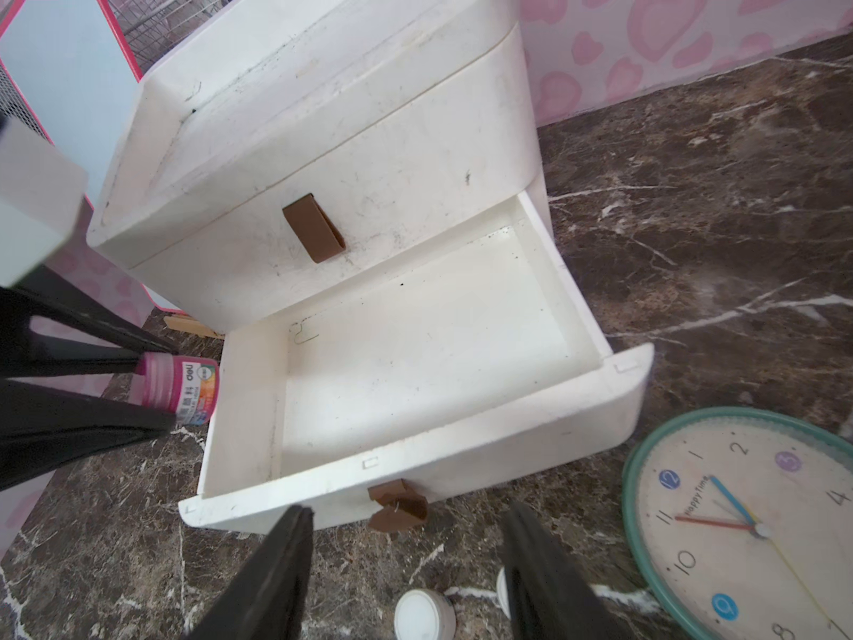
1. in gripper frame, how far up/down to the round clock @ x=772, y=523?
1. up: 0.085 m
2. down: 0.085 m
2
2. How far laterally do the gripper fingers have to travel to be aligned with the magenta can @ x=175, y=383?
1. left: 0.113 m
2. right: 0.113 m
1
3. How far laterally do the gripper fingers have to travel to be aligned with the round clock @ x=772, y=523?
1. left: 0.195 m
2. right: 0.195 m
2
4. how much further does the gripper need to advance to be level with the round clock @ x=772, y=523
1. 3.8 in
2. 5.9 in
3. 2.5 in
3
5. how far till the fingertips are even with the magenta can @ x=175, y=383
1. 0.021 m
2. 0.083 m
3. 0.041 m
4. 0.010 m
2
